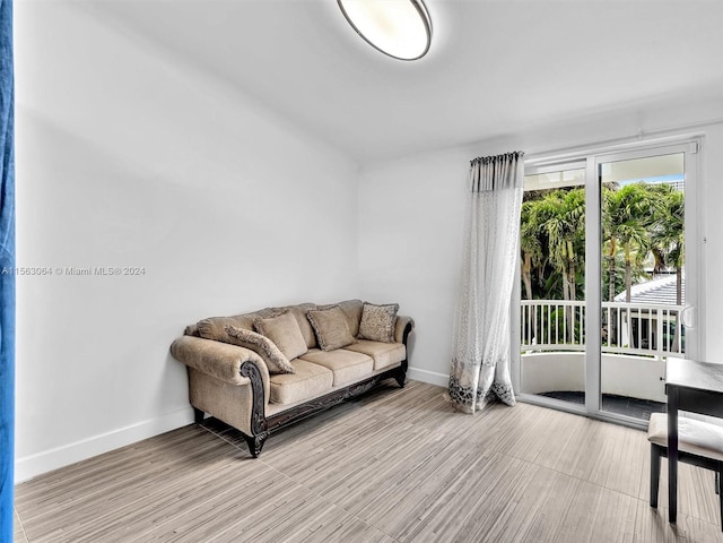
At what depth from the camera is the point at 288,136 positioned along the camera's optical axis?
3.85 metres

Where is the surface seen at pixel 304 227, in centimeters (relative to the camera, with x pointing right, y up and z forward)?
(-63, 48, 407)

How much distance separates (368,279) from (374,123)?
6.11 ft

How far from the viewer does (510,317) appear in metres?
3.56

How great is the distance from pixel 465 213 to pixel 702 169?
175cm

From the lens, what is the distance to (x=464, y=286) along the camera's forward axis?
360cm

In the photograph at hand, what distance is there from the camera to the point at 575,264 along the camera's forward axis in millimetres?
3307

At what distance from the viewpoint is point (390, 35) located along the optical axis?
2.29 m

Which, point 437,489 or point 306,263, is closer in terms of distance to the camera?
point 437,489

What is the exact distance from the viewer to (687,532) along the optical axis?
1.82 m

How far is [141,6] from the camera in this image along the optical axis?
2463 millimetres

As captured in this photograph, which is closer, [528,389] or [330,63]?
[330,63]

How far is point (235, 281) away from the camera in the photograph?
3.40 metres

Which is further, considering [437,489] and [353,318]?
[353,318]

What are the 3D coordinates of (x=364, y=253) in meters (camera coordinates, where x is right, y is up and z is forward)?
(0.04, 0.22, 4.69)

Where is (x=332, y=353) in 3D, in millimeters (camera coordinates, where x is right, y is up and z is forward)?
(-272, -772, 3451)

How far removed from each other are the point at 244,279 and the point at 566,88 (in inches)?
121

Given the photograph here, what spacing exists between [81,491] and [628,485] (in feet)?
10.6

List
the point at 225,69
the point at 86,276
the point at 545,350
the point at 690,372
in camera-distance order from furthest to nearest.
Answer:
the point at 545,350
the point at 225,69
the point at 86,276
the point at 690,372

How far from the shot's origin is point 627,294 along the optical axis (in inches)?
120

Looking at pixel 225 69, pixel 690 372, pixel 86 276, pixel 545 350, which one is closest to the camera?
pixel 690 372

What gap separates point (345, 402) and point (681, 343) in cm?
283

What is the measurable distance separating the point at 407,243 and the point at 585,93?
7.08 feet
